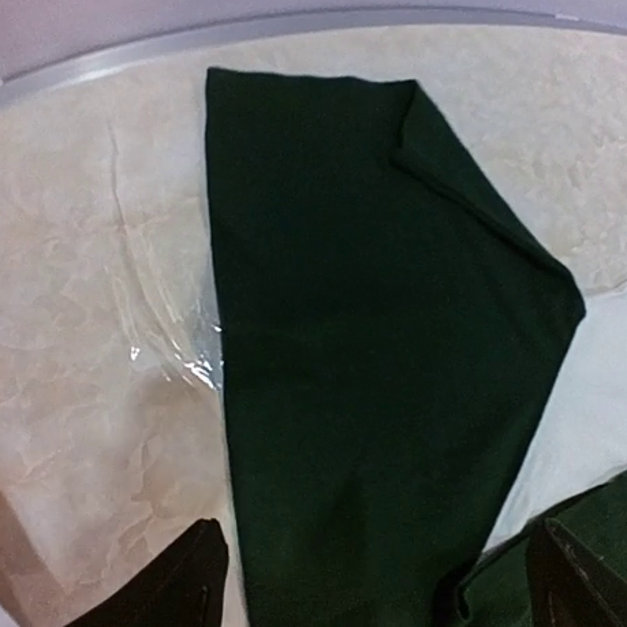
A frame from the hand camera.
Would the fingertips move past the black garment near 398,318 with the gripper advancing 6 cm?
no

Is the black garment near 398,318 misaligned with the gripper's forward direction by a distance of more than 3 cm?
no

